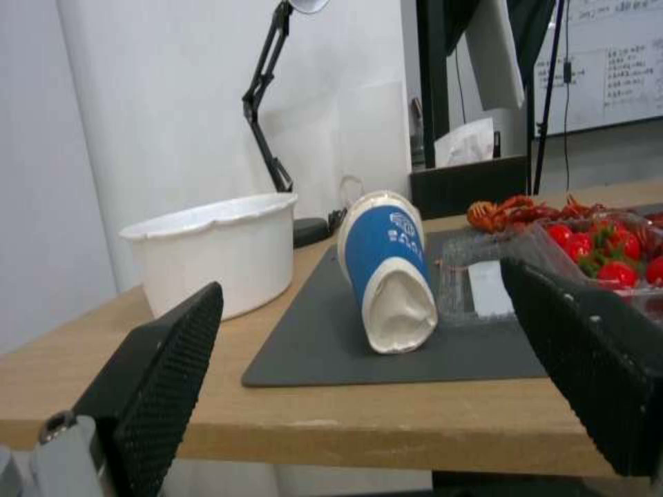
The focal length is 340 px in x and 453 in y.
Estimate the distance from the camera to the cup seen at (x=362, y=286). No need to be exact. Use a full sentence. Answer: Relative to the camera, the cup seen at (x=362, y=286) sits at a depth of 28 centimetres.
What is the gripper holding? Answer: The gripper isn't holding anything.
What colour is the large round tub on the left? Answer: White
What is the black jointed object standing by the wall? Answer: It is a desk lamp with an adjustable arm.
